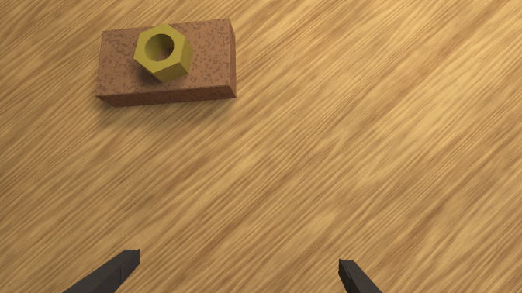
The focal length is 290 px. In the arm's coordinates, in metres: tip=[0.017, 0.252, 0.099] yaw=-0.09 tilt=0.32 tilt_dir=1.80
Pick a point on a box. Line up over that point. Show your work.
Box: pixel (147, 89)
Spot straight below the gripper: (264, 237)
Gap right in the picture ≈ -0.101 m
Gap up in the picture ≈ 0.115 m
Picture right, in the arm's axes = (cos(yaw), sin(yaw)) = (cos(-0.09), sin(-0.09)) = (0.996, -0.090)
Picture up, in the arm's axes = (-sin(yaw), cos(yaw)) = (0.090, 0.996)
Move = gap right * picture right + gap up * picture up = -0.101 * (0.996, -0.090) + 0.115 * (0.090, 0.996) = (-0.090, 0.124) m
Target = tip + move = (0.017, 0.252) + (-0.090, 0.124) = (-0.073, 0.376) m
Distance to move = sqrt((-0.090)^2 + 0.124^2) = 0.153 m
Lined up before moving (within 0.02 m)? 0.153 >= 0.02, so no
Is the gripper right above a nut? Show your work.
Nut: pixel (158, 43)
Spot straight below the gripper: (264, 237)
Gap right in the picture ≈ -0.092 m
Gap up in the picture ≈ 0.152 m
Picture right, in the arm's axes = (cos(yaw), sin(yaw)) = (cos(-0.09), sin(-0.09)) = (0.996, -0.090)
Picture up, in the arm's axes = (-sin(yaw), cos(yaw)) = (0.090, 0.996)
Move = gap right * picture right + gap up * picture up = -0.092 * (0.996, -0.090) + 0.152 * (0.090, 0.996) = (-0.078, 0.160) m
Target = tip + move = (0.017, 0.252) + (-0.078, 0.160) = (-0.061, 0.412) m
Distance to move = sqrt((-0.078)^2 + 0.160^2) = 0.178 m
Lined up (within 0.02 m)? 0.178 >= 0.02, so no
